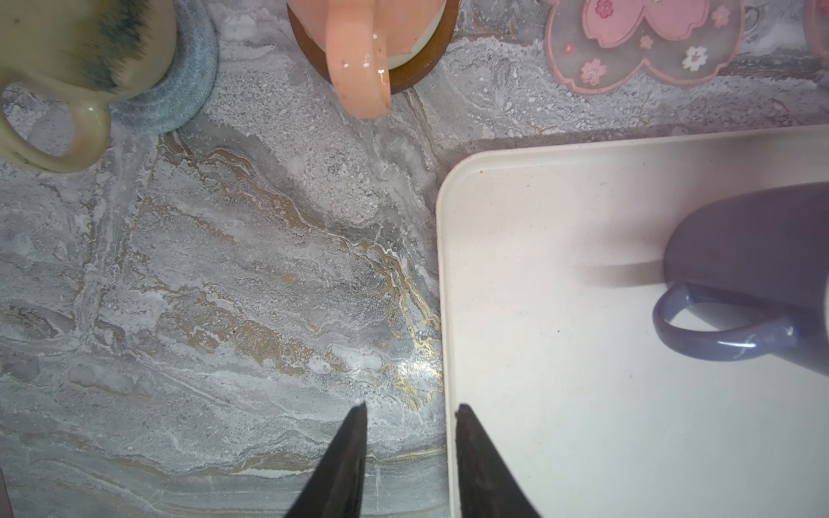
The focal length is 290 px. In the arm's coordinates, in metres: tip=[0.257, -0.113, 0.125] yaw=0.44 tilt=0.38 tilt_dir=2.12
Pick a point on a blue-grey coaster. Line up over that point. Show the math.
Blue-grey coaster: at (156, 112)
Where the gripper would land: (414, 313)
Error right in the image ≈ -0.177 m
Error up in the image ≈ 0.132 m
Image right, in the arm's axes = (cos(yaw), sin(yaw)) = (cos(0.44), sin(0.44)) = (0.905, 0.426)
Image up, in the arm's axes = (-sin(yaw), cos(yaw)) = (-0.426, 0.905)
Move = error right × image right + error up × image up = -0.177 × (0.905, 0.426) + 0.132 × (-0.426, 0.905) = (-0.216, 0.044) m
Goal = tip + move = (0.257, -0.113) + (-0.216, 0.044) = (0.041, -0.069) m
Distance to move = √((-0.216)² + 0.044²) = 0.220 m
Already lined up (within 0.02 m)? 0.220 ≥ 0.02, so no
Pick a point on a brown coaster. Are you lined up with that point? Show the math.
Brown coaster: at (412, 71)
Where the gripper would land: (414, 313)
Error right in the image ≈ -0.002 m
Error up in the image ≈ 0.151 m
Image right, in the arm's axes = (cos(yaw), sin(yaw)) = (cos(0.44), sin(0.44)) = (0.905, 0.426)
Image up, in the arm's axes = (-sin(yaw), cos(yaw)) = (-0.426, 0.905)
Move = error right × image right + error up × image up = -0.002 × (0.905, 0.426) + 0.151 × (-0.426, 0.905) = (-0.066, 0.136) m
Goal = tip + move = (0.257, -0.113) + (-0.066, 0.136) = (0.191, 0.023) m
Distance to move = √((-0.066)² + 0.136²) = 0.151 m
Lined up (within 0.02 m)? 0.151 ≥ 0.02, so no
